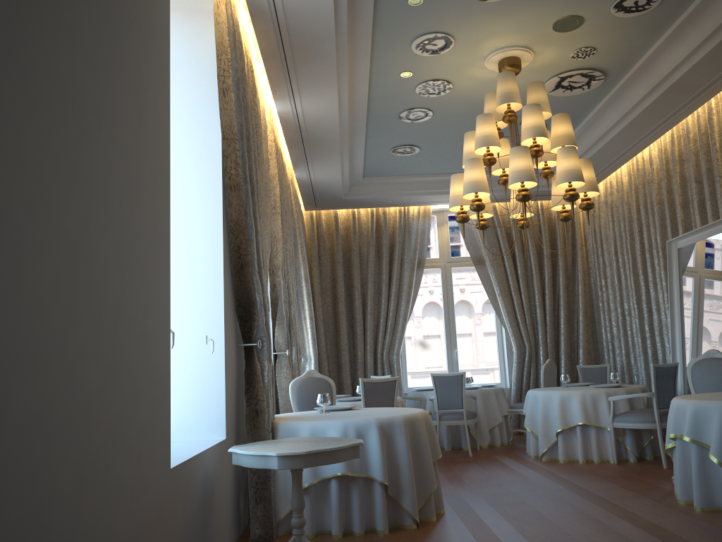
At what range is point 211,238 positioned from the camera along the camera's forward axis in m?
4.61

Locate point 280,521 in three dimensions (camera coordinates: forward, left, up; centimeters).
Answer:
(466, 60, -186)

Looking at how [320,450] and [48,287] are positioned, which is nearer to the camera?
[48,287]

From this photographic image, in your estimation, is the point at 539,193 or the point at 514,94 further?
the point at 539,193

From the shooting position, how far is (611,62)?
6.71 metres

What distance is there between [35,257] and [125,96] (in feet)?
3.57

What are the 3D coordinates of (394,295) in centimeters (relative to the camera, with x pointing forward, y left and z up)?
(1091, -58, -42)

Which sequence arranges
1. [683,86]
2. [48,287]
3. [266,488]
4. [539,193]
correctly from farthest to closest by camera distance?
[539,193]
[683,86]
[266,488]
[48,287]

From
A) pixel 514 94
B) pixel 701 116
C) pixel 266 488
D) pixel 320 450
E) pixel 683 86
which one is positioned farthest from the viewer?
pixel 701 116

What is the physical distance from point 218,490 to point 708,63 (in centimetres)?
607

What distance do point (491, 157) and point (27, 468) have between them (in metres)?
5.06

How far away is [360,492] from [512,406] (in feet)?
17.2

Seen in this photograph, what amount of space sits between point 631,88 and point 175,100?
5.23 meters

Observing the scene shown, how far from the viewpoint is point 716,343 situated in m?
6.91

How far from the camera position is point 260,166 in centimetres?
552

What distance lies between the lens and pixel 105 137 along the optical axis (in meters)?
2.39

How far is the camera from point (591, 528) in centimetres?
445

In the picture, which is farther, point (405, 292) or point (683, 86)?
point (405, 292)

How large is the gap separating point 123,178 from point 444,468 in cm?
591

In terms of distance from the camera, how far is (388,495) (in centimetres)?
480

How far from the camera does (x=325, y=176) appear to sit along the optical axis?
30.4 ft

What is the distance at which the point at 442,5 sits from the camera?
18.1ft

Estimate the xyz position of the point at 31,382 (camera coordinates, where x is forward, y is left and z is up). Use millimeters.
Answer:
(1749, 922, -313)
